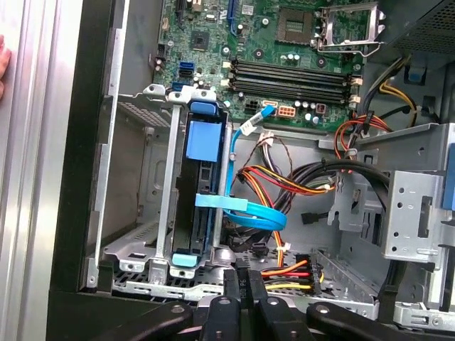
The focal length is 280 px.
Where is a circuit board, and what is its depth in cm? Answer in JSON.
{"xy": [201, 35], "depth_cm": 33.1}
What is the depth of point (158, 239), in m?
0.20
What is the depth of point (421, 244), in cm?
18.9
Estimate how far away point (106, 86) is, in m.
0.18
